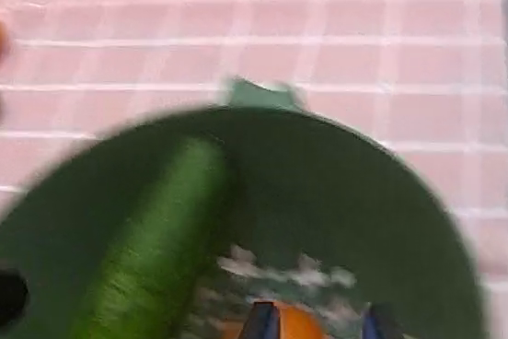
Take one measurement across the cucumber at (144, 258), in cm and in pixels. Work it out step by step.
True size ≈ 3.5 cm
Opposite edges: (113, 243), (196, 283)
Apparent size = √((196 − 113)² + (283 − 243)²) = 92 px
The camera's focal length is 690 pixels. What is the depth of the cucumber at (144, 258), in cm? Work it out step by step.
Distance = focal length × true size ÷ apparent size = 690 × 3.5 ÷ 92 = 26.2 cm
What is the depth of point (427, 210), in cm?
23.5
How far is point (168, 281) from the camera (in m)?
0.245
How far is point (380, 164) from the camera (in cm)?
25.0
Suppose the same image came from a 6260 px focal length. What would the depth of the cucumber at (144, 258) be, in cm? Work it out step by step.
Distance = focal length × true size ÷ apparent size = 6260 × 3.5 ÷ 92 = 238.2 cm
